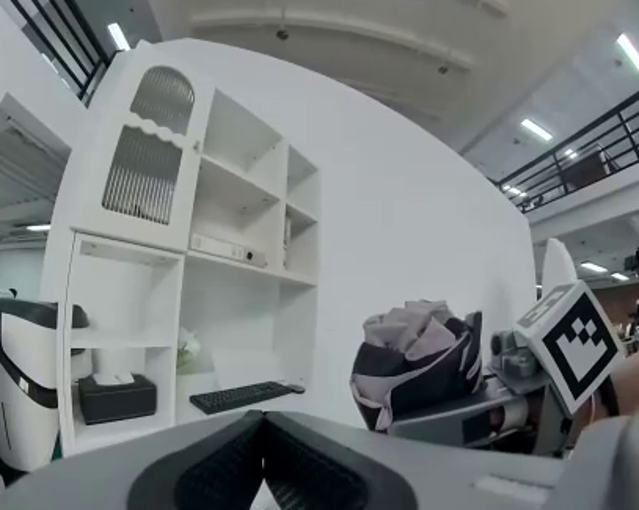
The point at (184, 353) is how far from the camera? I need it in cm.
Somewhere near 57.6 centimetres.
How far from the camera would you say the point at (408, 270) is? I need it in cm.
It's about 131.2 centimetres away.
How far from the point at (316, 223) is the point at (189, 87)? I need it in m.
Somewhere around 0.785 metres.
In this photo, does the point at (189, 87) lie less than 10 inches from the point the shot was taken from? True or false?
False.
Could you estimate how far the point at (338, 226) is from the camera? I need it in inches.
Its depth is about 49.6 inches.
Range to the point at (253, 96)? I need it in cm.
Looks like 151.4 centimetres.
